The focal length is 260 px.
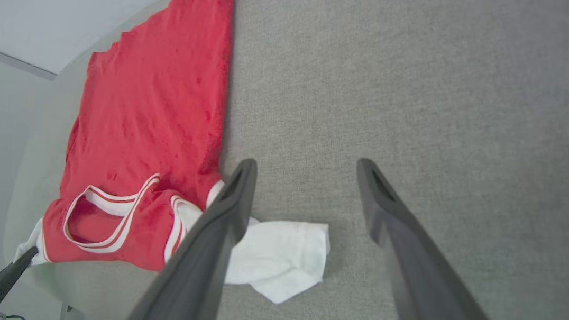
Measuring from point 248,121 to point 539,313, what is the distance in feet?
0.744

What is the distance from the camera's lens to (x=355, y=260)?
16.7cm

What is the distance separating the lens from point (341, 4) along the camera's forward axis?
0.687ft

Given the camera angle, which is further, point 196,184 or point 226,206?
point 196,184

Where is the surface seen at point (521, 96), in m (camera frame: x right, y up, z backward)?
(0.135, 0.036, -0.133)

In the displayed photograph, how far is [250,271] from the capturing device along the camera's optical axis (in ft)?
0.590

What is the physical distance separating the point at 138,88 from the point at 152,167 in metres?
0.123

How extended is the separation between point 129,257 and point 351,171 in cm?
23.7

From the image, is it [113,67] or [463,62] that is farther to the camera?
[113,67]

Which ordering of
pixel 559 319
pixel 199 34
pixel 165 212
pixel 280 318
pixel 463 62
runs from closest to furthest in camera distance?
pixel 559 319 < pixel 463 62 < pixel 280 318 < pixel 165 212 < pixel 199 34

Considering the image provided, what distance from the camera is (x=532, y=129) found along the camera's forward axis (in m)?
0.128

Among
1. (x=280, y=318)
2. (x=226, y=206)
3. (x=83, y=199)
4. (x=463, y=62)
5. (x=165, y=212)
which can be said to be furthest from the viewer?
(x=83, y=199)

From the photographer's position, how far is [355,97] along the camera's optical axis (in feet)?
0.603

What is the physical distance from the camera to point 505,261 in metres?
0.127

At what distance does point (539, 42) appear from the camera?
13.3 centimetres

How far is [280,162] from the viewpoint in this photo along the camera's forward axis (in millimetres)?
206

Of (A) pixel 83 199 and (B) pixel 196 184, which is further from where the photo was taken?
(A) pixel 83 199

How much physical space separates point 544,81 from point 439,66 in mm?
57

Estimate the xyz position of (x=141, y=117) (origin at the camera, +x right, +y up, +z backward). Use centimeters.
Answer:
(-17.1, 5.1, -32.1)

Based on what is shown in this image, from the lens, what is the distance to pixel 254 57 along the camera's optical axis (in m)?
0.247

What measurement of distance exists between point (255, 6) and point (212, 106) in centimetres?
12.0

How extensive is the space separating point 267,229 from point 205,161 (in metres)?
0.094

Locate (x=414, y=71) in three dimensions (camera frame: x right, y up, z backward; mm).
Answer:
(88, 60, -166)
